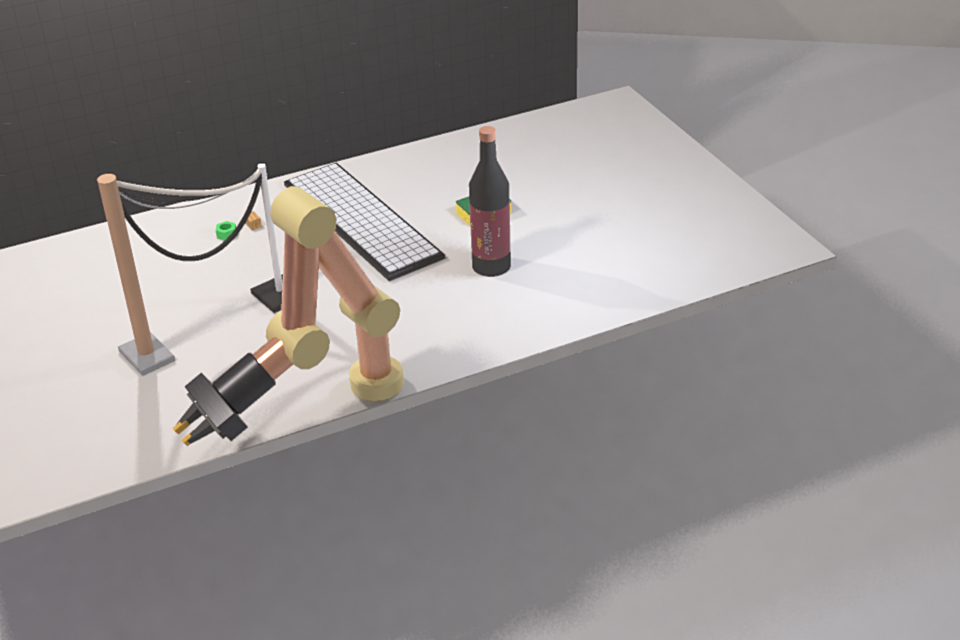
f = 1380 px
For this image, determine the depth of the keyboard seen at <369, 223>. Measure in m. No need to be exact. Digits only.

2.8

Which is further off, the nut seen at <224, 229> or the surface at <381, 393>?

nut seen at <224, 229>

Assess if the surface at <391, 276> is at a larger distance from the camera than the surface at <207, 432>.

Yes.

How far does the bottle seen at <489, 211> sit from the nut seen at <224, 229> (m)? No need to be exact. Digits only.

0.6

What is the Euclidean distance between the surface at <207, 432> and the keyboard seen at <369, 223> (m)? No need to be exact. Digits only.

0.8

I want to know how far the bottle seen at <489, 211> is from the camera. Measure in m. No need to be exact. Digits only.

2.6

Determine the distance from the surface at <904, 473> to the surface at <391, 276>. Measure in m. No need to be exact. Digits only.

1.3

Note to self: check how much farther the surface at <904, 473> is from the camera than the surface at <82, 438>. Measure in m. No need to be exact. Digits only.

0.8

